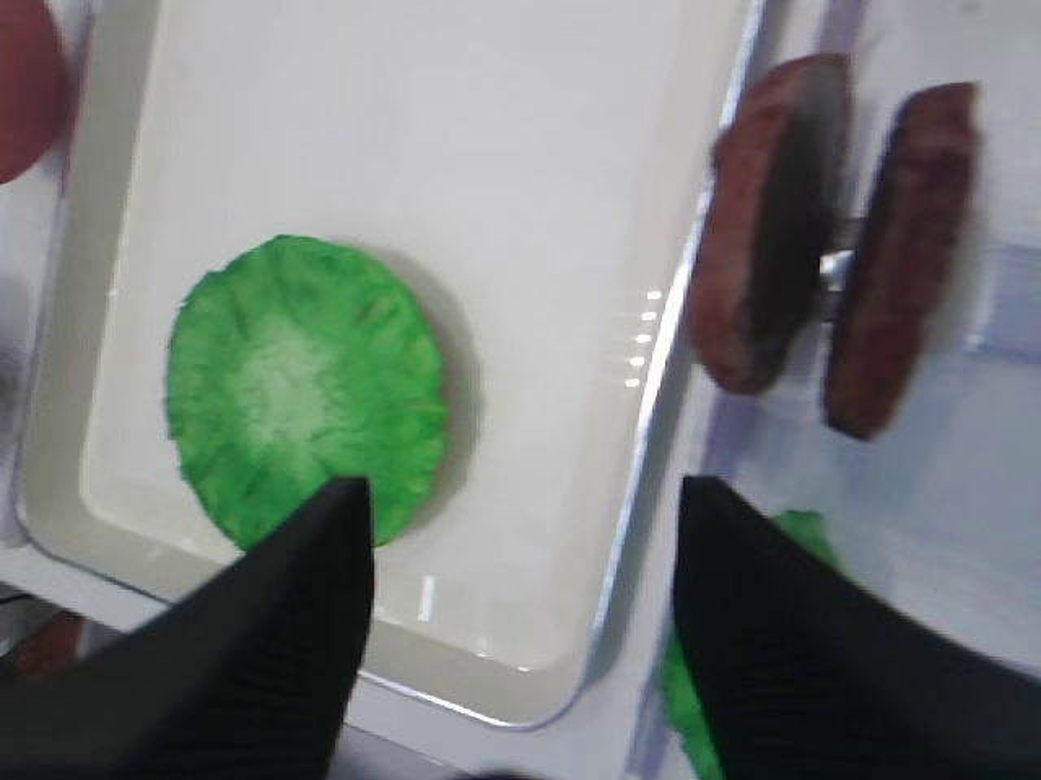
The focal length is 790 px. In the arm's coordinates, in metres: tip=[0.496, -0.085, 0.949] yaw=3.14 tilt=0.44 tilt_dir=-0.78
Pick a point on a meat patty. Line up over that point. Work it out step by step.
Meat patty: at (923, 182)
Going straight down, the gripper lands at: (658, 412)
Gap right in the picture ≈ 0.064 m
Gap up in the picture ≈ 0.059 m
Picture right, in the arm's axes = (cos(yaw), sin(yaw)) = (cos(3.14), sin(3.14)) = (-1.000, 0.002)
Picture up, in the arm's axes = (-sin(yaw), cos(yaw)) = (-0.002, -1.000)
Move = gap right × picture right + gap up × picture up = 0.064 × (-1.000, 0.002) + 0.059 × (-0.002, -1.000) = (-0.064, -0.059) m
New position = tip + move = (0.496, -0.085) + (-0.064, -0.059) = (0.432, -0.144) m
Distance to move = √((-0.064)² + (-0.059)²) = 0.087 m
Already lined up (within 0.02 m)? 0.087 ≥ 0.02, so no
